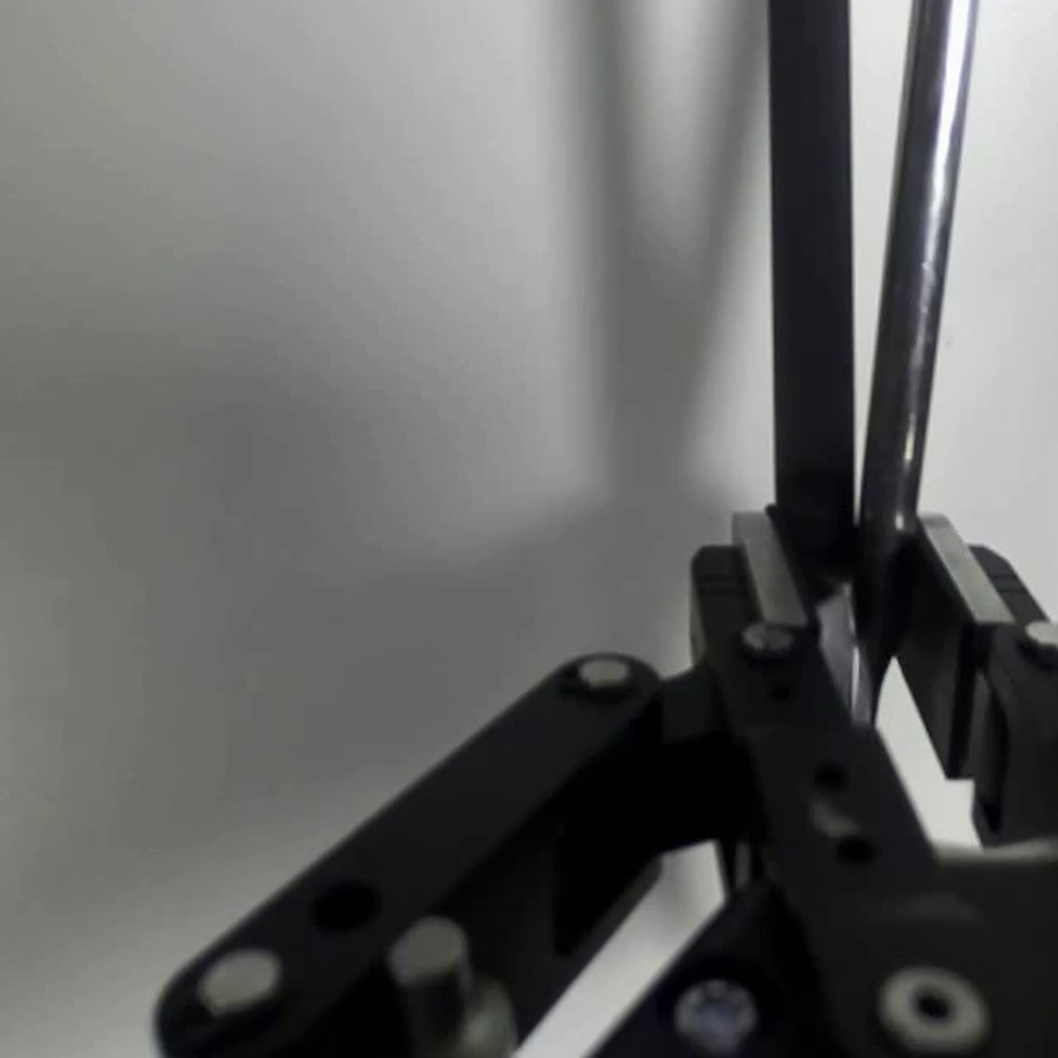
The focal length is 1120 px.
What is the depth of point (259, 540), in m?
0.209
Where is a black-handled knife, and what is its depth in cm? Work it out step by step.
Location: (811, 208)
Opposite edges: (771, 237), (853, 236)
Size in pixels = √((853 − 771)² + (237 − 236)²) = 82 px
True size ≈ 1.1 cm
Distance = focal length × true size ÷ size in pixels = 1120 × 1.1 ÷ 82 = 15.0 cm
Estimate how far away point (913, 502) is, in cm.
16.2
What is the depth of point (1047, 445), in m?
0.210
